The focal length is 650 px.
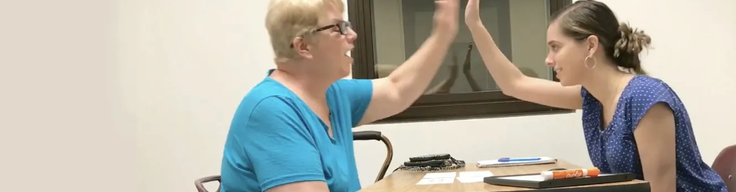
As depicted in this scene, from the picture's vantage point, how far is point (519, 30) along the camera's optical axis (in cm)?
279

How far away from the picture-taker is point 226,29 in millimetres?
2758

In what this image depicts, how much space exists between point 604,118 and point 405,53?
123cm

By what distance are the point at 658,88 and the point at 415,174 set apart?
0.62 metres

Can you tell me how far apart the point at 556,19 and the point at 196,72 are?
1.62 meters

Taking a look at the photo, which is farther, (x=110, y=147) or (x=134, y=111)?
(x=134, y=111)

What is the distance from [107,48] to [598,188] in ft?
7.04

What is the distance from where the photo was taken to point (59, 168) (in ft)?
5.96

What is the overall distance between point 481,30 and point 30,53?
129 centimetres

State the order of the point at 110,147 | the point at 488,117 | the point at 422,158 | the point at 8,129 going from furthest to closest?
the point at 488,117 → the point at 110,147 → the point at 422,158 → the point at 8,129

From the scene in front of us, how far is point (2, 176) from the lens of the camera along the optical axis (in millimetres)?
1565

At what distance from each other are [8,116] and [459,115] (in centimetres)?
170

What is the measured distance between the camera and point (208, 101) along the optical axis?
2782 millimetres

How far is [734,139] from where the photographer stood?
2.61 m

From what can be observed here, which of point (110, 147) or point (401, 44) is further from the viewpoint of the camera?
point (401, 44)

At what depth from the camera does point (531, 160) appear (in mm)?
1896

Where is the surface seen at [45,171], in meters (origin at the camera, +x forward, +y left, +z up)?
(1.75, 0.85, -0.20)

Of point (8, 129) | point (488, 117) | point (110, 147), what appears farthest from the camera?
point (488, 117)

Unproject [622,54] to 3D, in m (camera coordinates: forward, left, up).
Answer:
(1.67, -0.66, 0.11)

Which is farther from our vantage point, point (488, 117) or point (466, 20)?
point (488, 117)

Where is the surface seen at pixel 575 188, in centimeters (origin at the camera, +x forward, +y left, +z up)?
(109, -35, -16)

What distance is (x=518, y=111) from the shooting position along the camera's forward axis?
8.97ft

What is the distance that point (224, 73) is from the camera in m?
2.77
